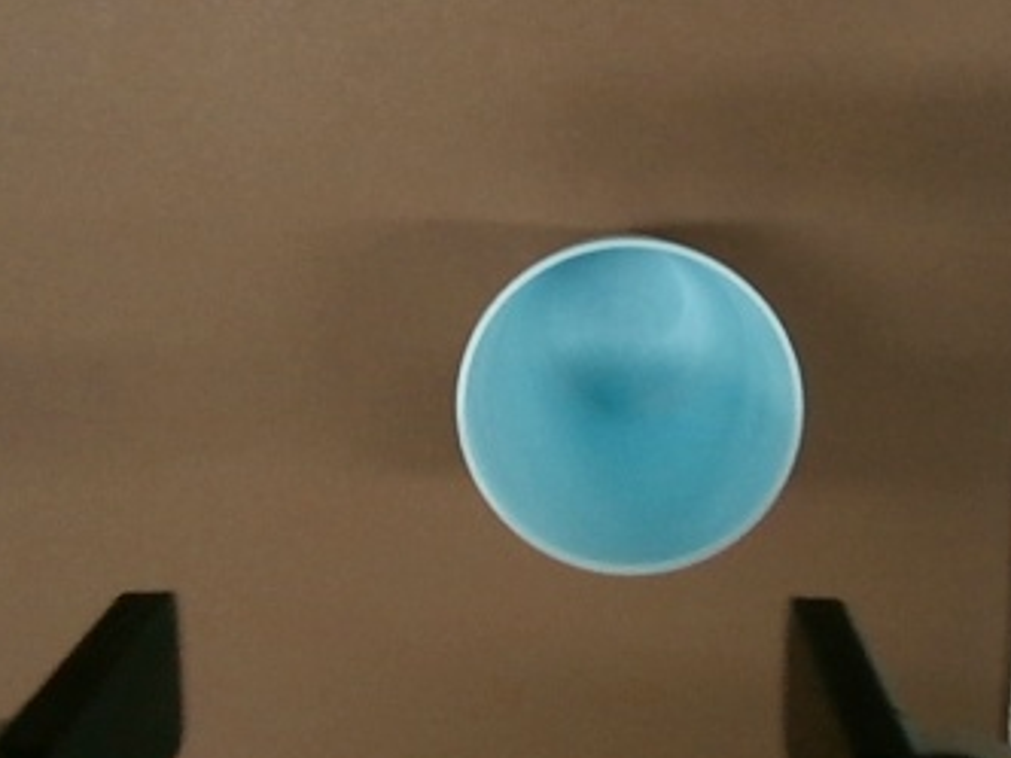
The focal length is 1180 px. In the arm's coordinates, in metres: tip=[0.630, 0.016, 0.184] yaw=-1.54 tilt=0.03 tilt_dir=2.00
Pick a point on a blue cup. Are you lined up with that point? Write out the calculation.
Blue cup: pixel (634, 403)
Spot straight below the gripper: (533, 412)
Error right in the image ≈ 0.028 m
Error up in the image ≈ -0.004 m
Image right, in the arm's axes = (cos(yaw), sin(yaw)) = (cos(-1.54), sin(-1.54)) = (0.031, -1.000)
Image up, in the arm's axes = (-sin(yaw), cos(yaw)) = (1.000, 0.031)
Move = error right * image right + error up * image up = 0.028 * (0.031, -1.000) + (-0.004) * (1.000, 0.031) = (-0.003, -0.028) m
Goal = tip + move = (0.630, 0.016) + (-0.003, -0.028) = (0.627, -0.012) m
Length of the move = sqrt((-0.003)^2 + (-0.028)^2) = 0.028 m
Lined up (within 0.02 m)? 0.028 >= 0.02, so no
